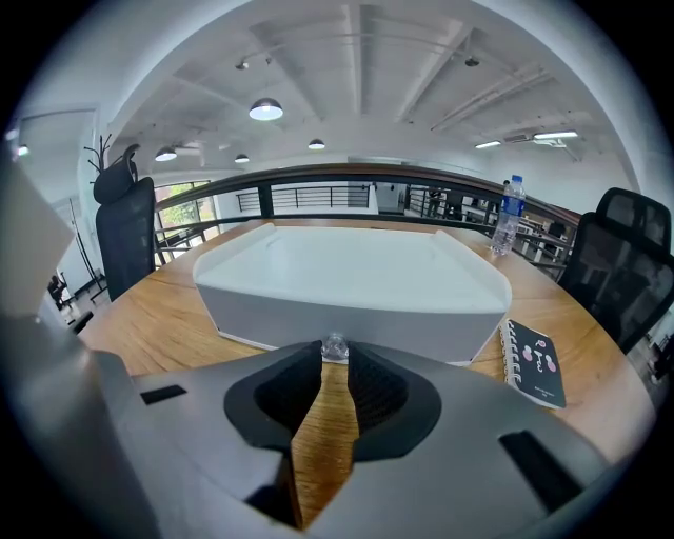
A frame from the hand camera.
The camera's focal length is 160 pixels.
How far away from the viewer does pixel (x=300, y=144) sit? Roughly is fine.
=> Looks like 482cm.
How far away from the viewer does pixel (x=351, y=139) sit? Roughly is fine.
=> Looks like 459cm.
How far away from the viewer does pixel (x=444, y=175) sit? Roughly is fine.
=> Looks like 57cm.
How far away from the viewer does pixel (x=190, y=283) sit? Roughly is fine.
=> Looks like 21cm.
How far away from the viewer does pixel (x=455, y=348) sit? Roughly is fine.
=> Looks like 11cm.
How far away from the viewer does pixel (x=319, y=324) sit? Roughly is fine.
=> Looks like 11cm.
